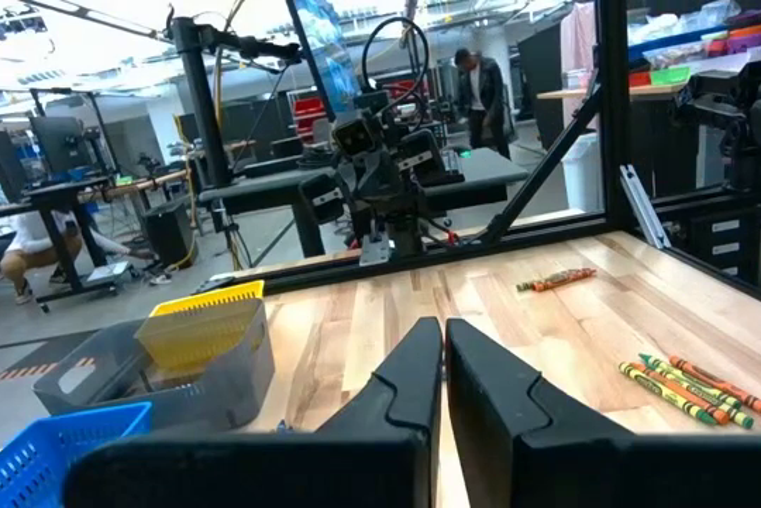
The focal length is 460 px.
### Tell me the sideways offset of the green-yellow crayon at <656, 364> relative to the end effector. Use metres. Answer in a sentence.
The lateral move that lines the hand up with the green-yellow crayon at <656, 364> is 0.213 m right.

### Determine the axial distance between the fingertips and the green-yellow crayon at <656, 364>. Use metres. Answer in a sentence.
The fingertips would come level with the green-yellow crayon at <656, 364> after a forward move of 0.248 m.

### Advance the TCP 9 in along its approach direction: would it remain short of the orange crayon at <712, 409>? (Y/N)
N.

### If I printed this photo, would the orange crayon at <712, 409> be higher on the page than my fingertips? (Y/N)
N.

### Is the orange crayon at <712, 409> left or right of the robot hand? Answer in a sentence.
The lateral correction needed for the orange crayon at <712, 409> is to the right.

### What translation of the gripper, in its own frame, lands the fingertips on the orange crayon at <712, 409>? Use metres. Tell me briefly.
It's 0.221 m right, 0.165 m down and 0.182 m forward.

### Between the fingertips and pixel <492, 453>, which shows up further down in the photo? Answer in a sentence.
In the photo, pixel <492, 453> appears further down.

